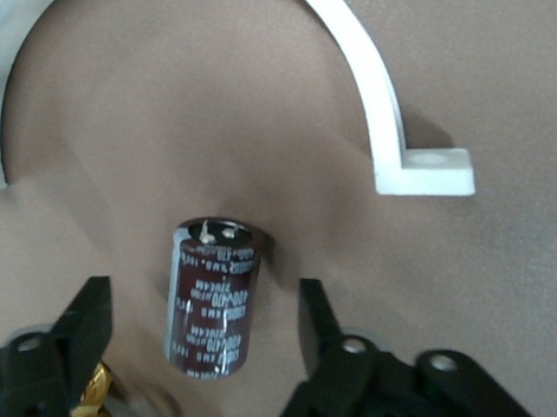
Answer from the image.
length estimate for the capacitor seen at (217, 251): 5.2 cm
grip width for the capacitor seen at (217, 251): 2.8 cm
